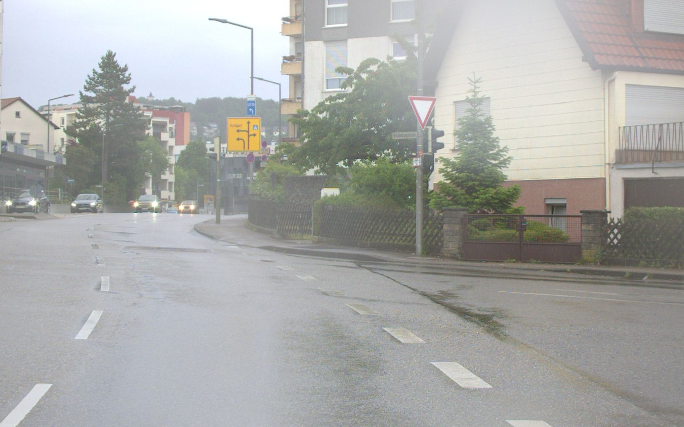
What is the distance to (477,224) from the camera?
31057 millimetres

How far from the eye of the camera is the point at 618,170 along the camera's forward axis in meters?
32.7

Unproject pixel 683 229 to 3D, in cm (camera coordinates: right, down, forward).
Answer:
(665, 31, 2790)

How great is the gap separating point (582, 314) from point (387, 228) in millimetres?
15912

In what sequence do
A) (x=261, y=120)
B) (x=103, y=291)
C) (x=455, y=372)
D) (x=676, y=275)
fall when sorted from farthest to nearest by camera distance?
1. (x=261, y=120)
2. (x=676, y=275)
3. (x=103, y=291)
4. (x=455, y=372)

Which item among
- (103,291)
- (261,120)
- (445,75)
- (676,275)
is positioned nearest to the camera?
(103,291)

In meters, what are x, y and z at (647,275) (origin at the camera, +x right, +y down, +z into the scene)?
(5.61, 1.14, 26.35)

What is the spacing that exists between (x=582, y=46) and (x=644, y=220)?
619cm

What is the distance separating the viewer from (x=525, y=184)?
35.8 metres

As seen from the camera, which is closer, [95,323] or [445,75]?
[95,323]

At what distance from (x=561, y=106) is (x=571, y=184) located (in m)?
1.90

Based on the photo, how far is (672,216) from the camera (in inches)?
1139

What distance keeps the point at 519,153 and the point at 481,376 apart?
2459 centimetres

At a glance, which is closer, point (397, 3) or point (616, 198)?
point (616, 198)

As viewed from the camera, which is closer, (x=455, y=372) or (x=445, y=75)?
(x=455, y=372)

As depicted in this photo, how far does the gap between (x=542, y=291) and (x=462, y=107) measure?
17269mm

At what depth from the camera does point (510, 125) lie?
3635 centimetres

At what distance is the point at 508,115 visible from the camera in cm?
3640

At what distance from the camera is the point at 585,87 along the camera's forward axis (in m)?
33.7

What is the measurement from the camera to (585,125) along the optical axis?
3367cm

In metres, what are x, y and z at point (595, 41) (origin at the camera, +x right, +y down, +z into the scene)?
(5.76, -3.89, 32.65)

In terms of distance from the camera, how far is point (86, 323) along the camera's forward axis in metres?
15.1

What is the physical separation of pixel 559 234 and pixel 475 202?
198 cm
